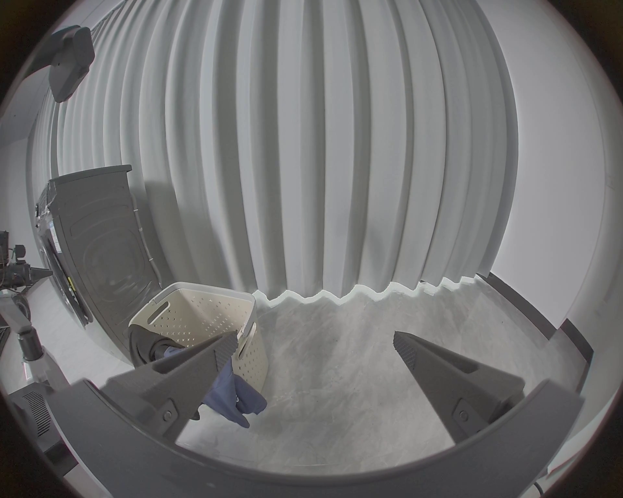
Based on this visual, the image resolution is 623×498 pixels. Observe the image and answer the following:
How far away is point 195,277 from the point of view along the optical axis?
3.011ft

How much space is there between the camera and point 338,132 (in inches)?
24.24

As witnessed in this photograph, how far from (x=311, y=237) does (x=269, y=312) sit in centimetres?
45.9

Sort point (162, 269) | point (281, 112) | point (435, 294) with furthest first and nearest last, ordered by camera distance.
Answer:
point (435, 294) → point (162, 269) → point (281, 112)

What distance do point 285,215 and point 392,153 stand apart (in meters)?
0.568

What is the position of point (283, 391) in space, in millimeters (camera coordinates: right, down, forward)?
(-101, 507, 487)

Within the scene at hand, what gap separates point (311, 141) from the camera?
24.54 inches

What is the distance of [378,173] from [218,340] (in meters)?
0.832

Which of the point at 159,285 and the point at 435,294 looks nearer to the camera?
the point at 159,285

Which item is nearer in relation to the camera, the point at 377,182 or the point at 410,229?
the point at 377,182

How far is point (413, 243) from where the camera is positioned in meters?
0.852

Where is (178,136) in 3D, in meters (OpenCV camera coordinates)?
(-0.610, -0.516, 0.556)

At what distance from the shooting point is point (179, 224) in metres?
0.721

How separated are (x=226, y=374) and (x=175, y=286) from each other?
16.93 inches

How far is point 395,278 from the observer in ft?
3.196

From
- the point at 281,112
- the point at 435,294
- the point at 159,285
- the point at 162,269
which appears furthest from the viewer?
the point at 435,294

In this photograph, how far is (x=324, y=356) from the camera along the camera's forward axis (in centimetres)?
62.6

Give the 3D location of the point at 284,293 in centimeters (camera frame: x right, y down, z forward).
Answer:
(-16.8, 26.9, 99.7)

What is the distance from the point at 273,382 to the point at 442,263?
3.574 feet

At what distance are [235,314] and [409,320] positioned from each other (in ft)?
2.654

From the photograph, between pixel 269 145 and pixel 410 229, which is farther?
pixel 410 229

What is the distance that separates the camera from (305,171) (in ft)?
2.187

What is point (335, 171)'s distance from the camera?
69.4 cm
